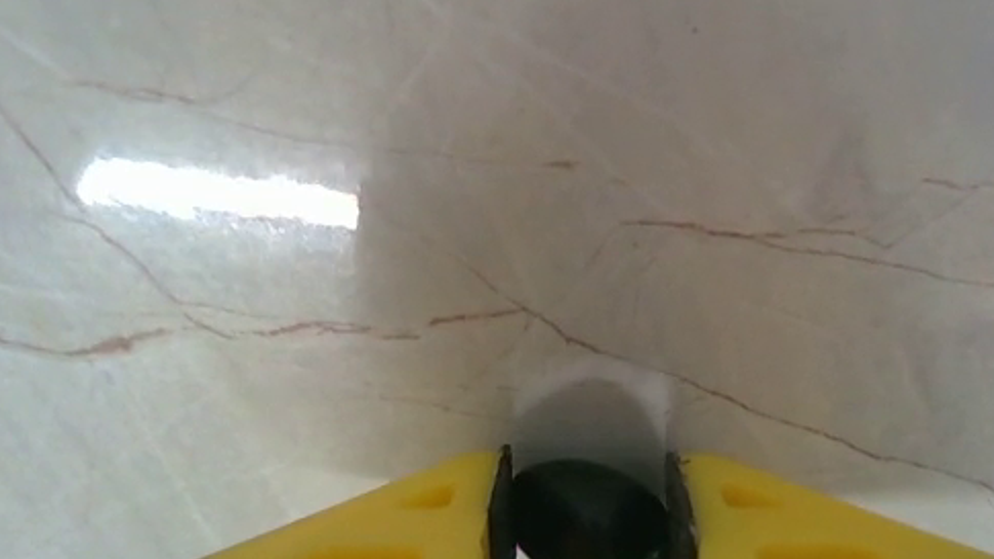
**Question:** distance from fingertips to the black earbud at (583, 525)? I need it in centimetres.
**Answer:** 0.6 centimetres

